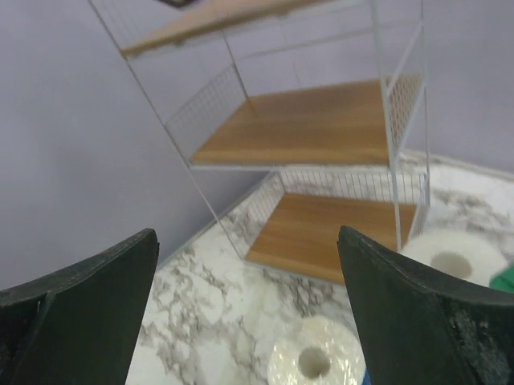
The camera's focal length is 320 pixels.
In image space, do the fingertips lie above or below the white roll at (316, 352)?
above
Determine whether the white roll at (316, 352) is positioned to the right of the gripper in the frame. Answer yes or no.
yes
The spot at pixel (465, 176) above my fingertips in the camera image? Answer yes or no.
yes
